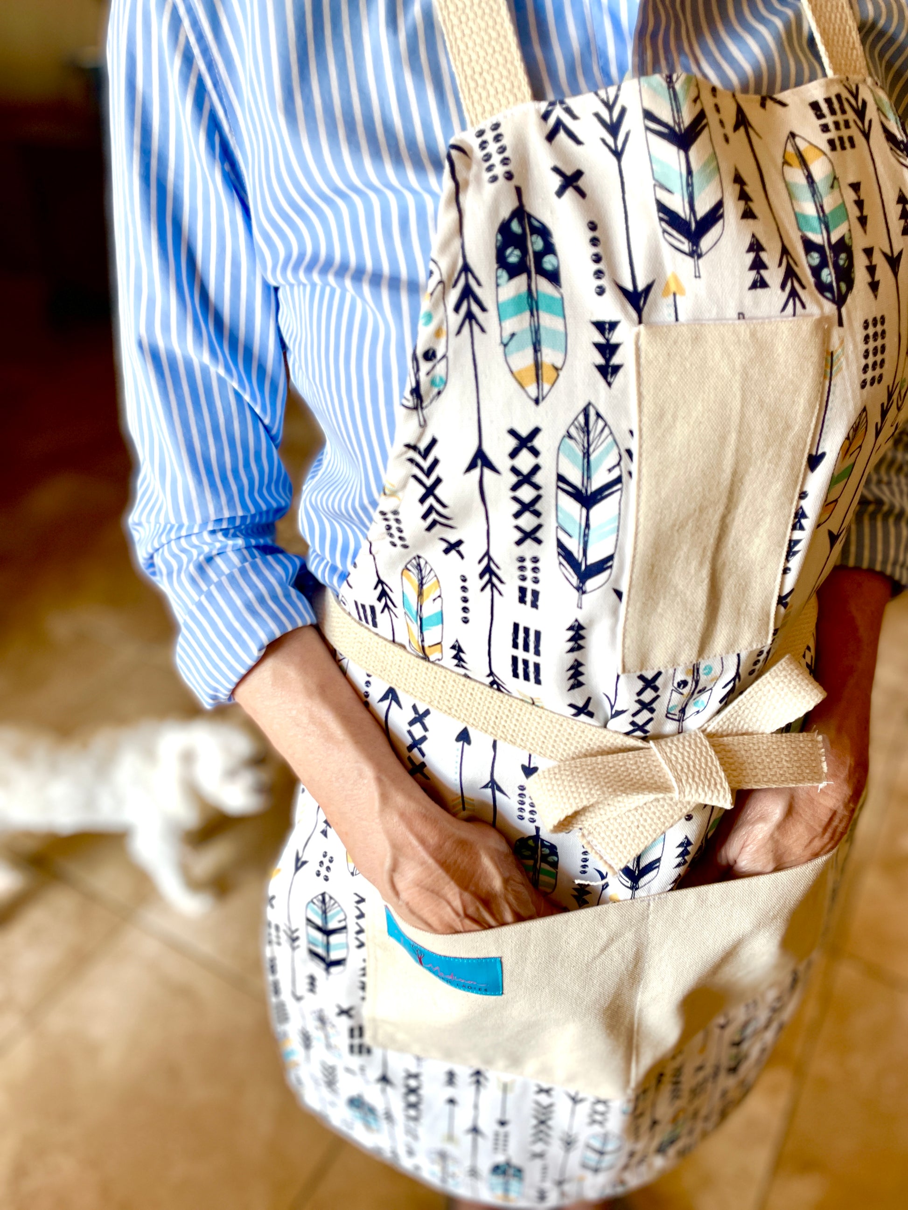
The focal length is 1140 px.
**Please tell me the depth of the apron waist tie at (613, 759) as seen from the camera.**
about 28.9in

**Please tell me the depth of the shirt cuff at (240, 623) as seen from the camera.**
about 29.8in

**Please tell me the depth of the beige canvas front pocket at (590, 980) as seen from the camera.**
about 30.9in

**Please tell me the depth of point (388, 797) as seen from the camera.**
about 29.7in

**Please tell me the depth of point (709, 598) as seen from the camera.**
about 27.7in

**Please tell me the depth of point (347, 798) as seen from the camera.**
about 30.3in

